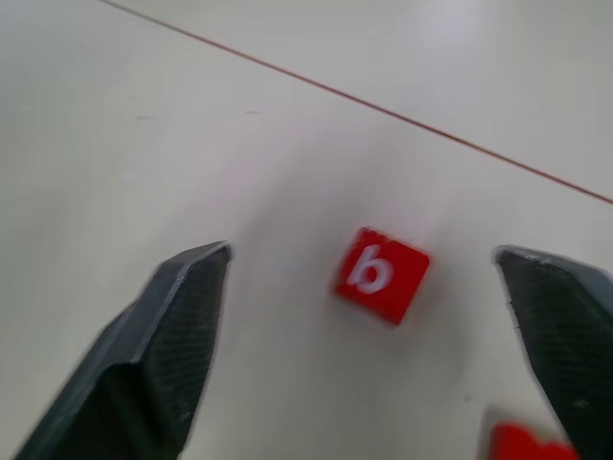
(1) What's the depth of point x=590, y=206 in this frame? I need it in inches. Leave out the unit.
Solution: 6
(2) Guess how far point x=490, y=434 is from the lens. I need it in inches. Leave out the unit.
Solution: 5
(3) What's the camera depth reading for point x=595, y=209? I need it in inches. Leave out the unit.
Solution: 6
(4) Say the depth of point x=192, y=23. I need it in inches. Leave out the unit.
Solution: 10
(5) At what distance from the camera does point x=525, y=252 appear? I need it in inches. Leave out the unit.
Solution: 4
